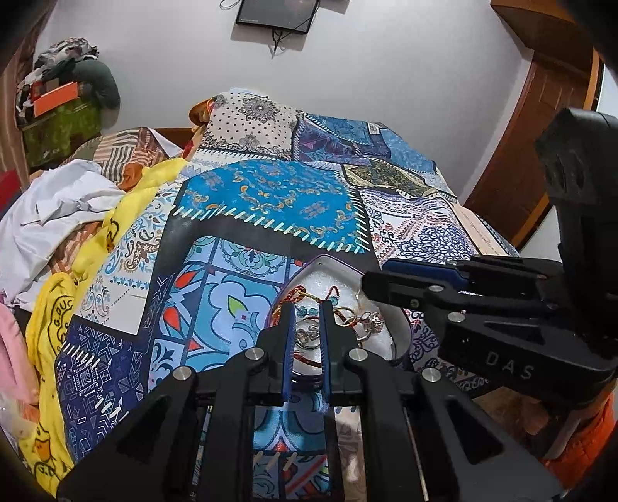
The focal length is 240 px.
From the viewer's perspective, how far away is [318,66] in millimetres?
1072

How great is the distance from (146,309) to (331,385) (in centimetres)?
17.5

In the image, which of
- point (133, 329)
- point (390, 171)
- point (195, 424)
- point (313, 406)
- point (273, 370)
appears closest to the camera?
point (195, 424)

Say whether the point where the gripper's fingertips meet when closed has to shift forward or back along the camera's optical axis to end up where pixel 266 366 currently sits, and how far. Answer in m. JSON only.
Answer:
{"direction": "back", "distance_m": 0.057}

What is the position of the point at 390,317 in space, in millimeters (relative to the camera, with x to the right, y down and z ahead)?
(58, 49, 157)

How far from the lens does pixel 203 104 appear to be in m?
0.521

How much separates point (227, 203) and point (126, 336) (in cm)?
16.1

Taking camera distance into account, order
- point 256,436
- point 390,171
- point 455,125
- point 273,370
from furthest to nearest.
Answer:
point 455,125, point 390,171, point 256,436, point 273,370

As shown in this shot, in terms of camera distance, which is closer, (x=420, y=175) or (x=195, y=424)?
(x=195, y=424)

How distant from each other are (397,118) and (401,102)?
0.128 m

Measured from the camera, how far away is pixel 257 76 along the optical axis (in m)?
1.064

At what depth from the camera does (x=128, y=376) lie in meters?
0.124

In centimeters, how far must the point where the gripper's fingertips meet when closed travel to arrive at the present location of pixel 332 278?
5.3

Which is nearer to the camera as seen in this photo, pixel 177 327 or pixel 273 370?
pixel 273 370

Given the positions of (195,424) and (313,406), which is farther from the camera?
(313,406)

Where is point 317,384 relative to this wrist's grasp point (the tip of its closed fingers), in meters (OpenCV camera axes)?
(0.005, 0.051, 0.004)

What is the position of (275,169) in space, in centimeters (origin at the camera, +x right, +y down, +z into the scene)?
(-4.8, -11.3, 32.1)

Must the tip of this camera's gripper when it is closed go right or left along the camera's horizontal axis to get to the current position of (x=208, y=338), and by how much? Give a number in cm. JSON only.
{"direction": "left", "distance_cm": 6.8}

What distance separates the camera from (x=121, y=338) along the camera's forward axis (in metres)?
0.146

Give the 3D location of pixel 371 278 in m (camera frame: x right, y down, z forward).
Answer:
(0.035, 0.017, 0.132)

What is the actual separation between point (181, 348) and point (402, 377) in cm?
13.4

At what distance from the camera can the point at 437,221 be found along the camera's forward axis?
29.7 cm

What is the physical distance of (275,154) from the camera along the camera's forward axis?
1.604 feet

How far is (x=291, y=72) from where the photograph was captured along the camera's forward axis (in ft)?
3.534

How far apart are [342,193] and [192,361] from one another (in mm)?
284

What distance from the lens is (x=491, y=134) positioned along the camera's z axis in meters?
1.502
